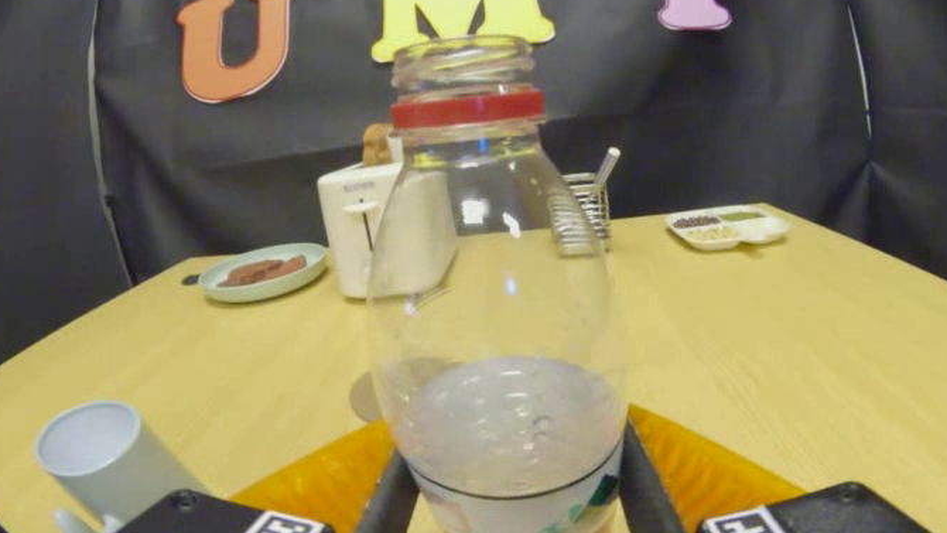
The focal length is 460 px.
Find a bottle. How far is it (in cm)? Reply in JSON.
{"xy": [491, 284], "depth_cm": 9.1}
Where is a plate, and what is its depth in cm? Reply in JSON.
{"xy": [283, 284], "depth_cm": 55.9}
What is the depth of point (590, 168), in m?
0.82
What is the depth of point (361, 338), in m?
0.43
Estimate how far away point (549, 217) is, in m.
0.10
